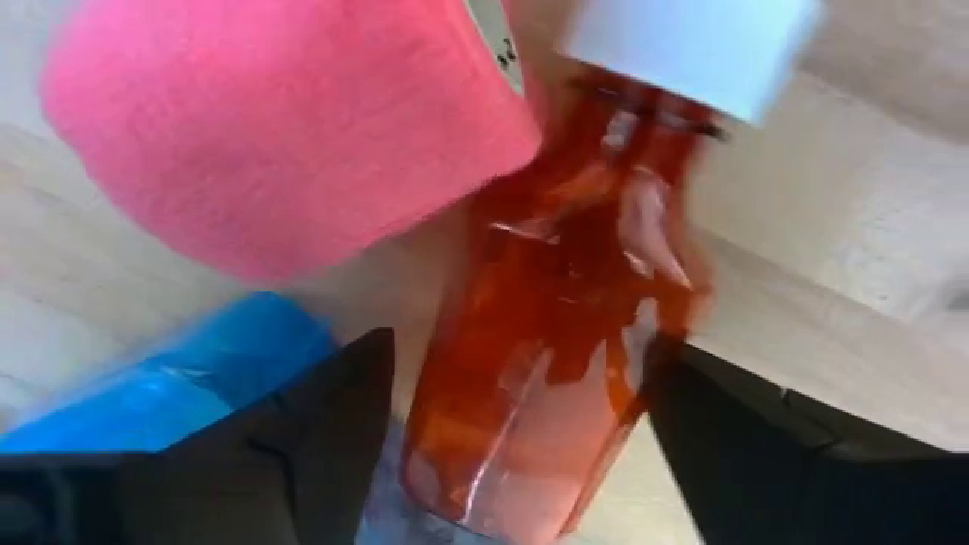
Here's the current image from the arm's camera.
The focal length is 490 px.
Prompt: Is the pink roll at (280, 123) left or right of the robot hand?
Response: left

